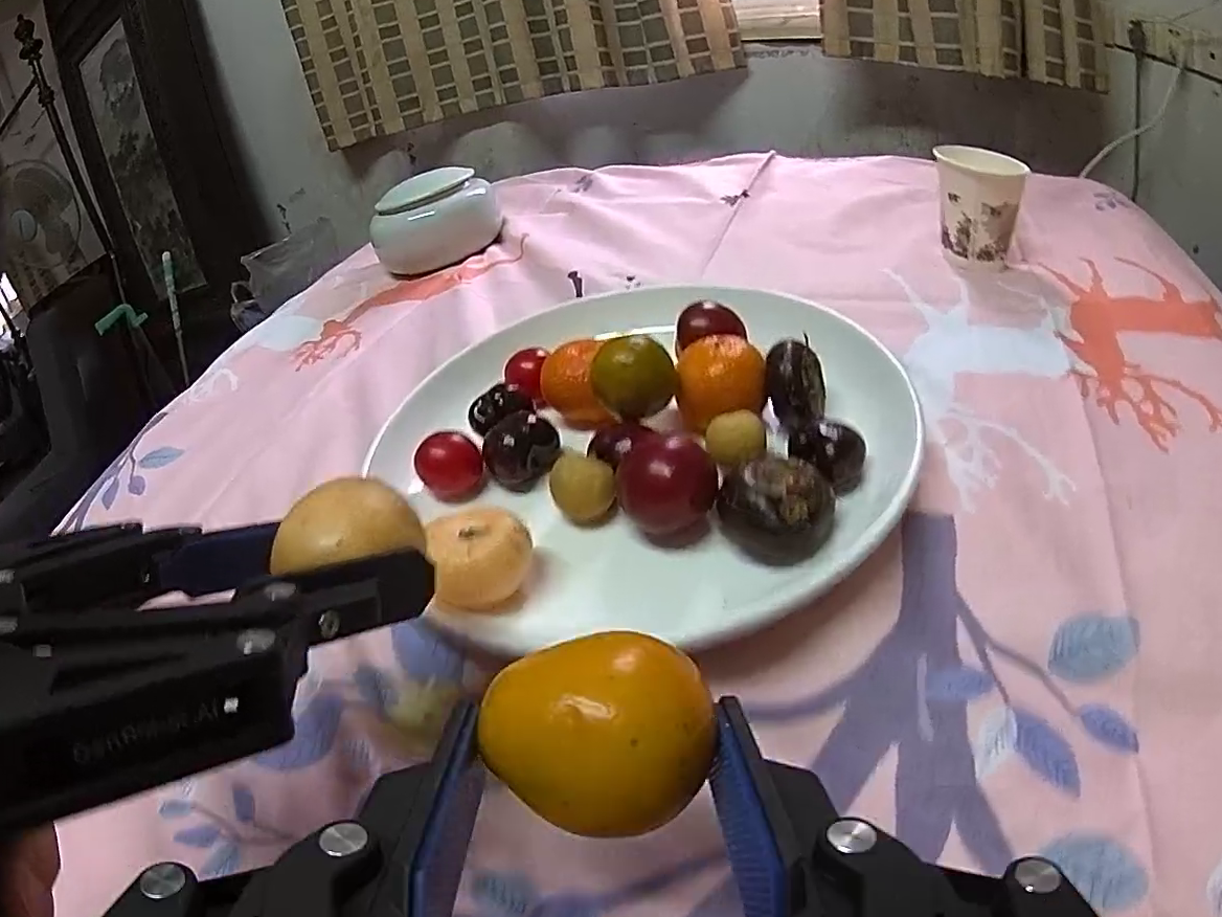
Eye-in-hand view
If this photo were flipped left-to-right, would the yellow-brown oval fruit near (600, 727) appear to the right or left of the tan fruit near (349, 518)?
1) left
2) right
1
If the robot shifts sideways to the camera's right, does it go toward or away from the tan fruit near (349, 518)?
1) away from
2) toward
1
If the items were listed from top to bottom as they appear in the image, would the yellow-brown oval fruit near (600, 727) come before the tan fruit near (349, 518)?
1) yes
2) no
2
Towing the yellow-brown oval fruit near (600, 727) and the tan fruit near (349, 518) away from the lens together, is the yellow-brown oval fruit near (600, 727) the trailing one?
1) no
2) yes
2
